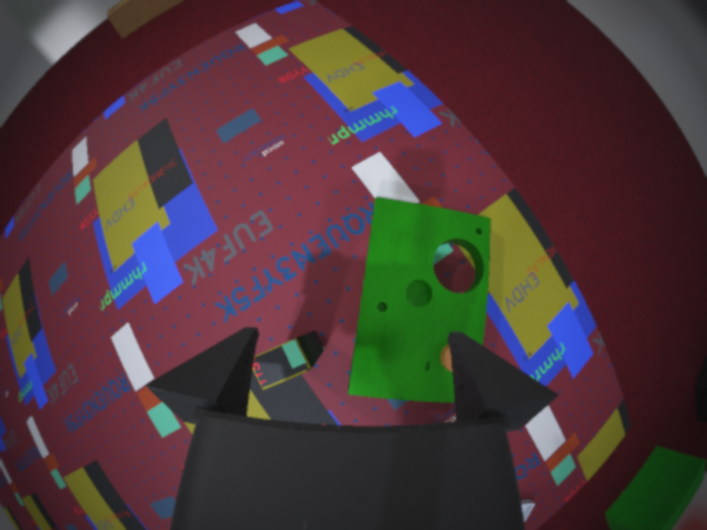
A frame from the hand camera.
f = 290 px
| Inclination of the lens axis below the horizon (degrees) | 79° |
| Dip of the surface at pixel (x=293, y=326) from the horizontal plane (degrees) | 0° |
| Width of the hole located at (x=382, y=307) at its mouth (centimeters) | 0.9 cm |
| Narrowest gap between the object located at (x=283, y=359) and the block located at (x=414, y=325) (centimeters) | 2.7 cm |
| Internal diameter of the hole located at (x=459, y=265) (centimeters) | 5.4 cm |
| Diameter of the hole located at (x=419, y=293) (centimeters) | 2.5 cm |
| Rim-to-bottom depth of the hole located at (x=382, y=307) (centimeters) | 1.4 cm |
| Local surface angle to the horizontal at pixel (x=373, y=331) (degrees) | 0° |
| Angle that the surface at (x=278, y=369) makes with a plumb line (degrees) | 90° |
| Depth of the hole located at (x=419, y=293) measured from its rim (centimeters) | 1.3 cm |
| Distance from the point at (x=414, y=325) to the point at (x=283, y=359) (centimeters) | 13.5 cm |
